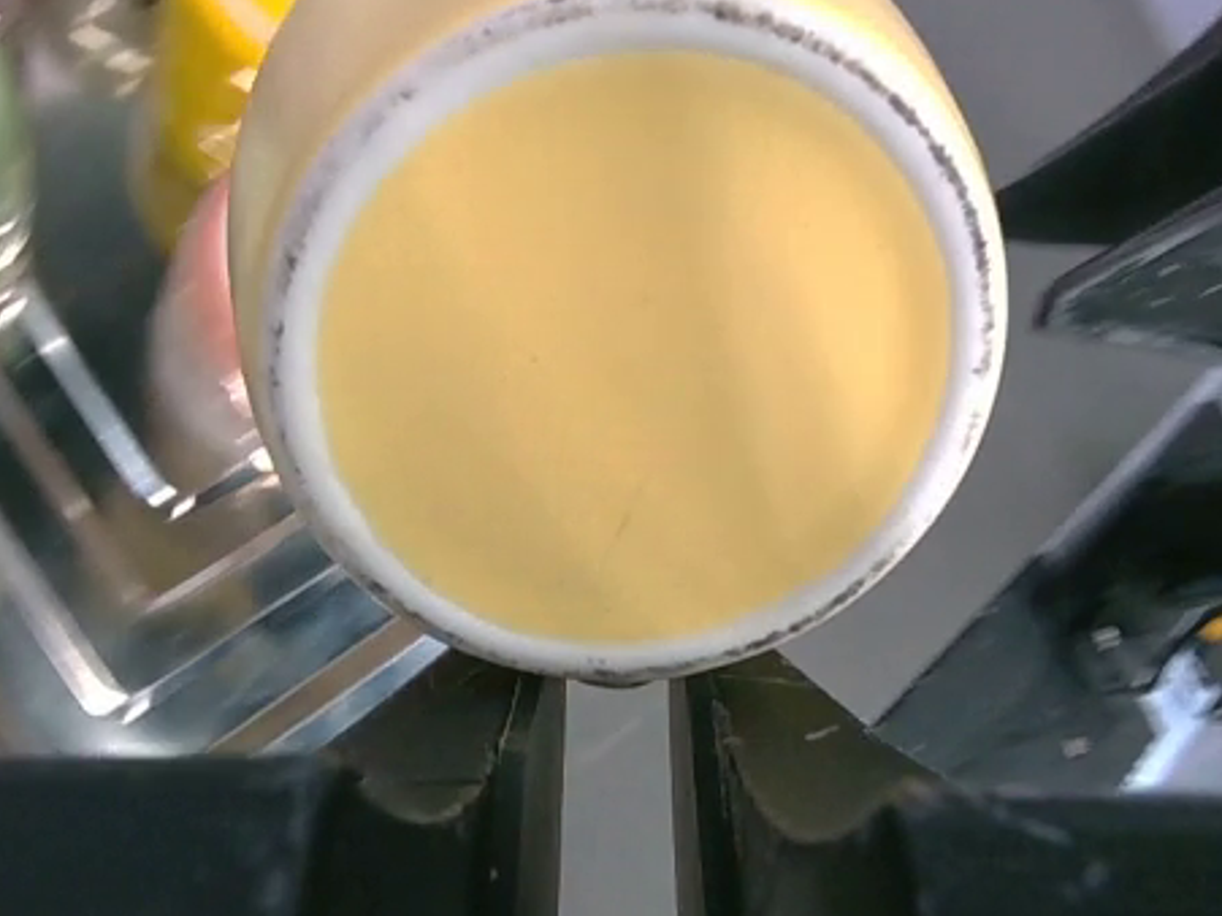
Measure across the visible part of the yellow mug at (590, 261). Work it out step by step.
Actual size ≈ 5.5 cm
Edges: (240, 335), (985, 178)
Size in the image = √((985 - 240)² + (335 - 178)²) = 761 px
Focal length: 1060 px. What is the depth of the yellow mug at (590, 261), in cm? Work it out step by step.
Depth = focal length × actual size / size in the image = 1060 × 5.5 / 761 = 7.7 cm
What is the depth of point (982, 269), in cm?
7.8
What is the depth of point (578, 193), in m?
0.073
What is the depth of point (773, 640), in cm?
9.2
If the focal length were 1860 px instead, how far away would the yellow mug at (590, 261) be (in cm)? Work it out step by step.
Depth = focal length × actual size / size in the image = 1860 × 5.5 / 761 = 13.4 cm
